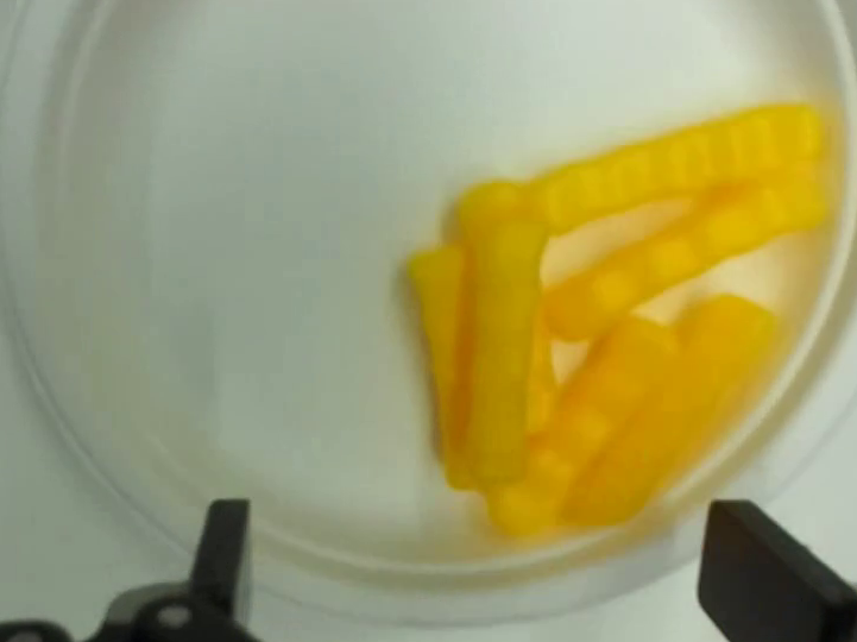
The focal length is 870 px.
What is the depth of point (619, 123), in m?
0.171
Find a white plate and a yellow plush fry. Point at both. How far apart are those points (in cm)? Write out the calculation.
White plate: at (251, 133), depth: about 17.7 cm
Yellow plush fry: at (726, 329), depth: about 17.2 cm
Offset in the image plane: about 10.2 cm
Depth offset = 17.7 - 17.2 = 0.5 cm
Total distance = sqrt(offset in the image plane^2 + depth offset^2) = sqrt(10.2^2 + 0.5^2) = 10.2 cm
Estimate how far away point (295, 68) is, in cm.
17.2
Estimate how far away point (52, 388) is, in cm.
19.5
